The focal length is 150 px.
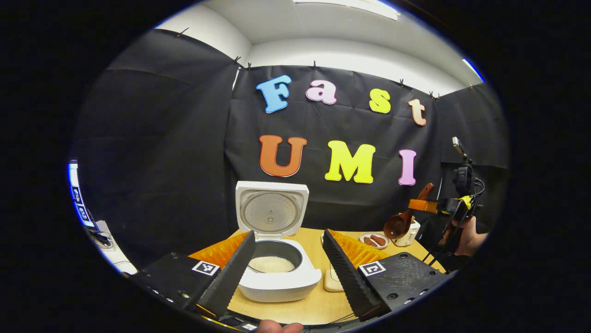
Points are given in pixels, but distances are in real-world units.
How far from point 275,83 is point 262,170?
729mm

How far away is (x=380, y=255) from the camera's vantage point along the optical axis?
7.8cm

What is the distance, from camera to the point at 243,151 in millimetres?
927

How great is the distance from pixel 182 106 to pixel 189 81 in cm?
18.3

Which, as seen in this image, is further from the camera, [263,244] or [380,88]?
[380,88]

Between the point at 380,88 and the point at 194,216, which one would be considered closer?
the point at 194,216

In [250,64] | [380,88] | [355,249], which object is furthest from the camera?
[250,64]

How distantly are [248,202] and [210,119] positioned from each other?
690mm

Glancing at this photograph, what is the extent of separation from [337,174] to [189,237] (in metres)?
1.023

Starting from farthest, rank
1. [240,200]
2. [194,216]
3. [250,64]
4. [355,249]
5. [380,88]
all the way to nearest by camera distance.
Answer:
1. [250,64]
2. [380,88]
3. [194,216]
4. [240,200]
5. [355,249]

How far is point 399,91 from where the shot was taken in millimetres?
786

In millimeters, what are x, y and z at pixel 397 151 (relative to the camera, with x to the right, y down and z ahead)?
(698, -137, 823)

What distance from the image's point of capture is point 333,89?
0.872 metres

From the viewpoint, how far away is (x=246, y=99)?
0.918m

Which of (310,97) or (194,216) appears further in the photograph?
(310,97)

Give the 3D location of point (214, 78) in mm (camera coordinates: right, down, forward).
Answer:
(-536, -674, 684)

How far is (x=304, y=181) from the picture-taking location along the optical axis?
0.908m

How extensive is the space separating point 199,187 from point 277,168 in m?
0.507

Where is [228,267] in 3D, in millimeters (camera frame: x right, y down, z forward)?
(-44, 74, 69)

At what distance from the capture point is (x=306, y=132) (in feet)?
2.978

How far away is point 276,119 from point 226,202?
2.433ft

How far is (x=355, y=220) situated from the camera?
874 millimetres

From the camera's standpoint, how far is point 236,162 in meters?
0.929
